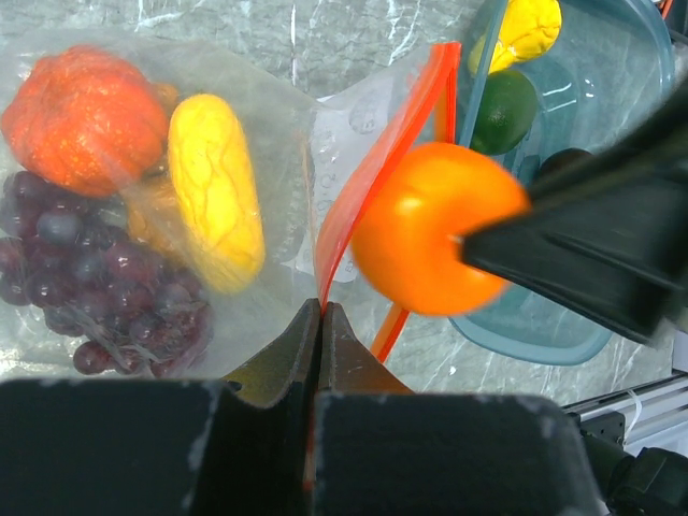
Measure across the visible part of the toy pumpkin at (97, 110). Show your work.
Real size ≈ 7.9 cm
Endpoints: (52, 180), (128, 63)
Size in the image = √((128 - 52)² + (180 - 63)²) = 140 px
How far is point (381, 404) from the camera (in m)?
0.03
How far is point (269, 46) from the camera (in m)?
0.32
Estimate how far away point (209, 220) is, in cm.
24.7
